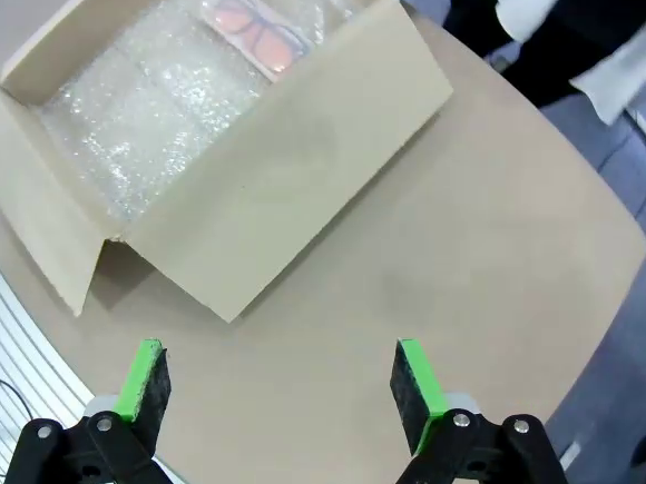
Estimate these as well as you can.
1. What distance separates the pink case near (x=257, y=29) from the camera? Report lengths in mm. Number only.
401
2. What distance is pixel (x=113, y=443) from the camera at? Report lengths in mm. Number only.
77
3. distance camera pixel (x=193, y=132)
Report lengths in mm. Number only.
402
